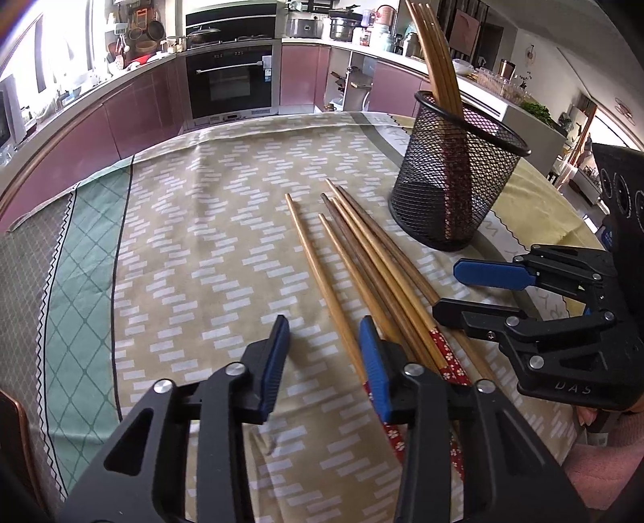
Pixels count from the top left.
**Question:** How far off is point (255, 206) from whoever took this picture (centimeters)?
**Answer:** 18.1 centimeters

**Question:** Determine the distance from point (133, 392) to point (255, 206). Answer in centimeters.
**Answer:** 15.4 centimeters

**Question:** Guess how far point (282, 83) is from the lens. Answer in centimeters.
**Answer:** 178.6 centimeters

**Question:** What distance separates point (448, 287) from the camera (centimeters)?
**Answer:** 15.4 centimeters

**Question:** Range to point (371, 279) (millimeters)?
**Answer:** 150 millimeters

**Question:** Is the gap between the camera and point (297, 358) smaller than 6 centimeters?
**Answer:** Nope

